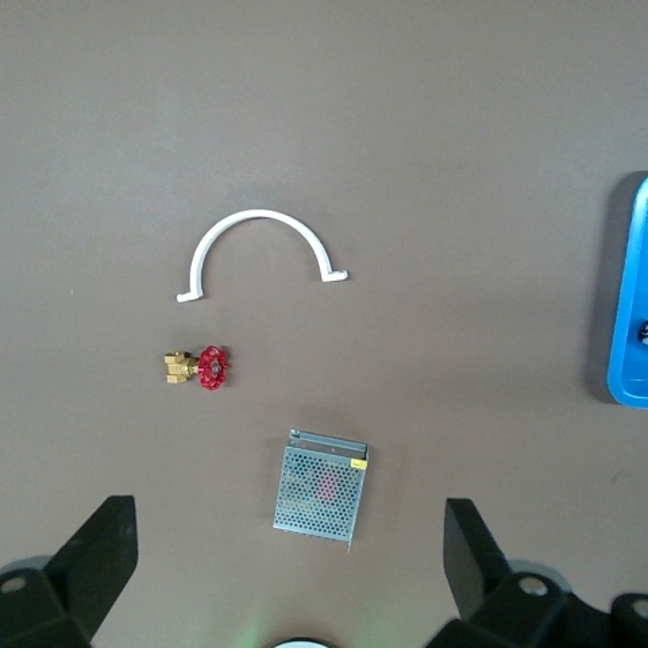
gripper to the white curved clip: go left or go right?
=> Right, as far as I can tell.
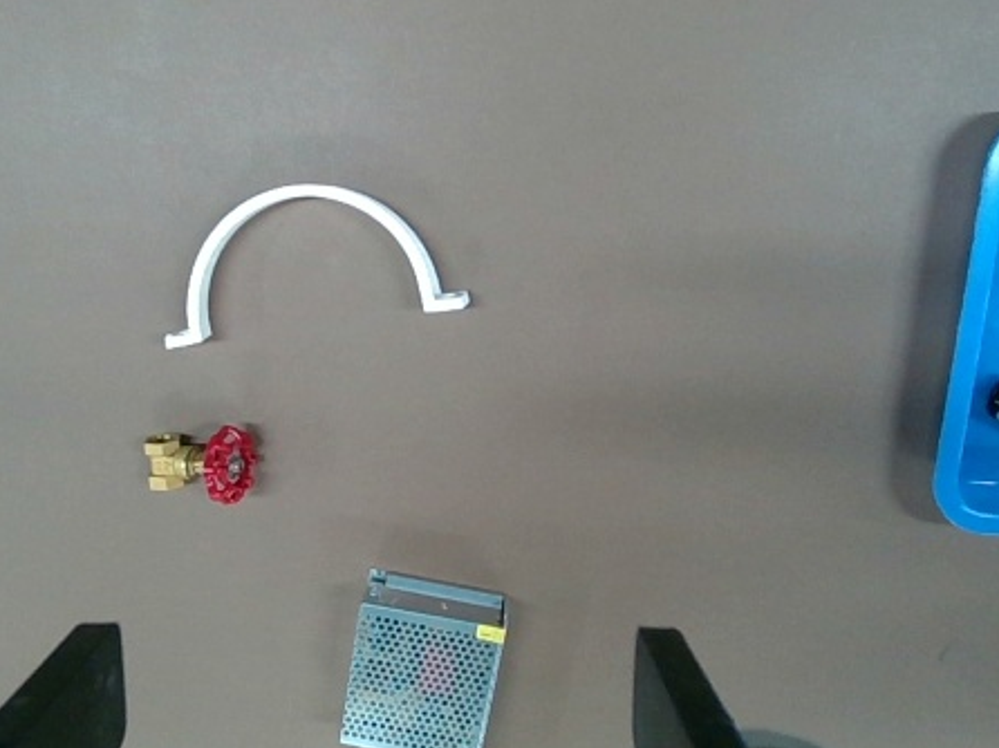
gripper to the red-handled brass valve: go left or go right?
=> Left, as far as I can tell.
